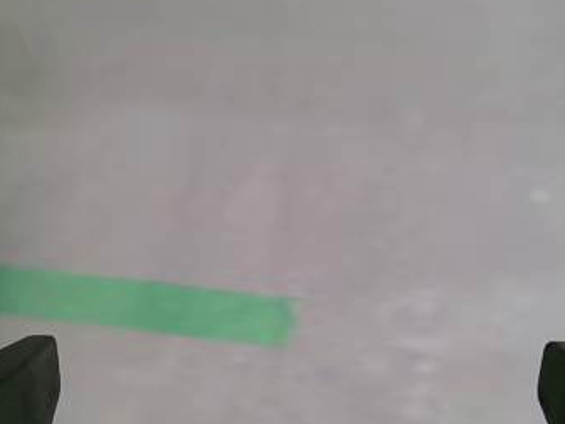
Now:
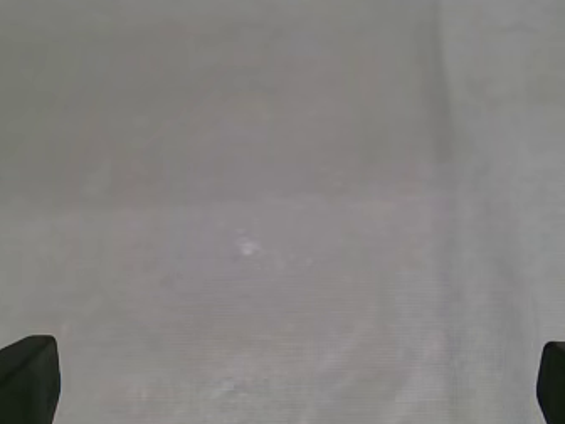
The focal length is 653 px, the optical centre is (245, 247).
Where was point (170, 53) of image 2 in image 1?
[489, 12]
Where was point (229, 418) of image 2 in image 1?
[507, 342]
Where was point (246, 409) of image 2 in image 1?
[522, 336]
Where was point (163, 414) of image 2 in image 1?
[450, 331]
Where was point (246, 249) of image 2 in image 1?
[537, 197]
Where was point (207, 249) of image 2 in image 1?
[504, 193]
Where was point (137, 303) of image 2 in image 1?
[437, 231]
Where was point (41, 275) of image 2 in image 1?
[355, 194]
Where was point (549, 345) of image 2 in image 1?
on the gripper
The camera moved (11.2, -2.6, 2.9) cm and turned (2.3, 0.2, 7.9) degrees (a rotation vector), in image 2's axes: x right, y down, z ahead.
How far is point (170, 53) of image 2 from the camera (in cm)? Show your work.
Same point in image 1: (489, 12)
Lens distortion: small
Without the rotation = (489, 12) rotated by (-2.3, -0.2, -7.9) degrees = (451, 11)
Disparity in x = 451 − 170 = 281 px
Pixels from centre = 451 − 245 = 206 px
Depth = (focal length × move right − pixels from centre × move ahead) ÷ disparity = (653 × 11.2 − 206 × 2.9) ÷ 281 = (7313.6 − 597.4) ÷ 281 = 6716.2 ÷ 281 = 23.9 cm
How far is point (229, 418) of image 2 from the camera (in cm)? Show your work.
Same point in image 1: (507, 342)
Lens distortion: small
Without the rotation = (507, 342) rotated by (-2.3, -0.2, -7.9) degrees = (518, 332)
Disparity in x = 518 − 229 = 289 px
Pixels from centre = 518 − 245 = 273 px
Depth = (focal length × move right − pixels from centre × move ahead) ÷ disparity = (653 × 11.2 − 273 × 2.9) ÷ 289 = (7313.6 − 791.7) ÷ 289 = 6521.9 ÷ 289 = 22.6 cm
